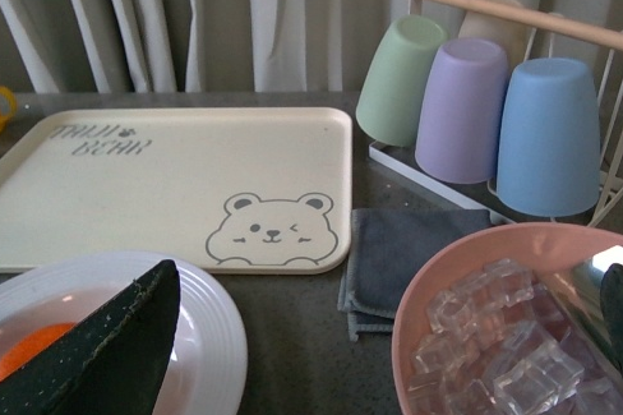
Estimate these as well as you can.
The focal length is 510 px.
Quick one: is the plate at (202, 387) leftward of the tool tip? Yes
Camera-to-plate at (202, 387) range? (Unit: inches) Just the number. 12.5
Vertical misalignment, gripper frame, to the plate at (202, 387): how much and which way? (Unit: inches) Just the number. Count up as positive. -8.3
